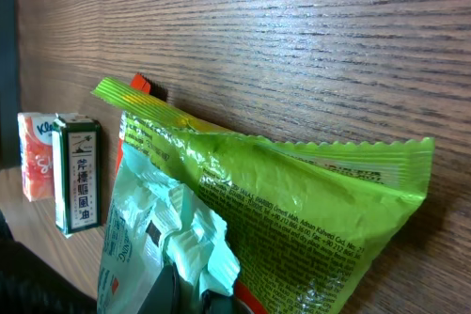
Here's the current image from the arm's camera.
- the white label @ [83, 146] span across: 2cm
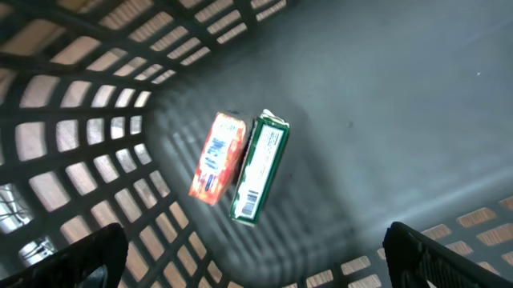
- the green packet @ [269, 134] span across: 3cm
